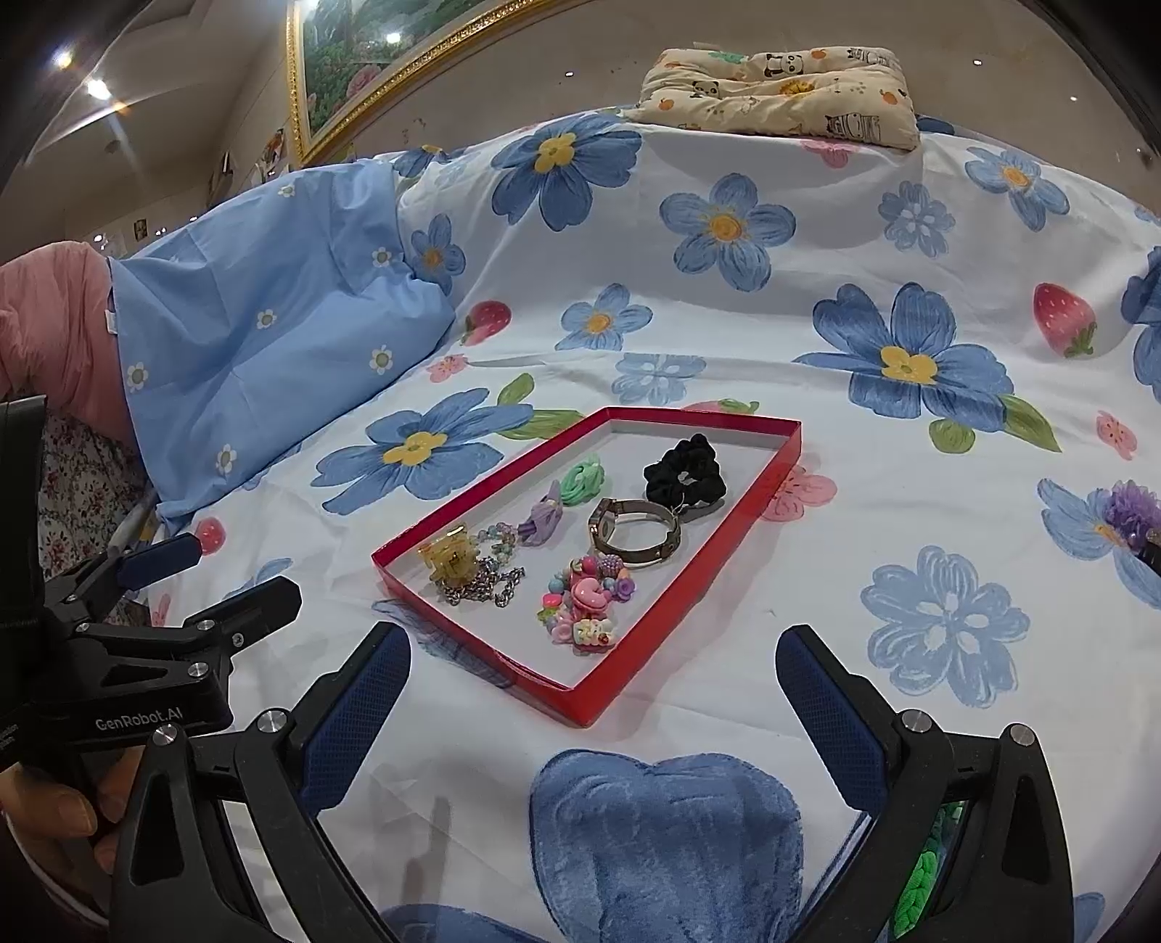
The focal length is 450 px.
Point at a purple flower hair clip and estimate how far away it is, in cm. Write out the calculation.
Position in the image: (546, 515)
Opposite edges: (524, 545), (559, 497)
Apparent size = sqrt((559 - 524)**2 + (545 - 497)**2) = 59 px
Physical size ~ 4.4 cm
Depth = focal length * physical size / apparent size = 450 * 4.4 / 59 = 33.6 cm
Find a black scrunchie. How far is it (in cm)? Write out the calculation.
Position in the image: (691, 460)
Opposite edges: (646, 487), (717, 464)
Apparent size = sqrt((717 - 646)**2 + (487 - 464)**2) = 75 px
Physical size ~ 5.5 cm
Depth = focal length * physical size / apparent size = 450 * 5.5 / 75 = 33.0 cm
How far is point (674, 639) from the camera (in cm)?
21.4
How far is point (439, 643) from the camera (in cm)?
23.4
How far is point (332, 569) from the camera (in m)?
0.32
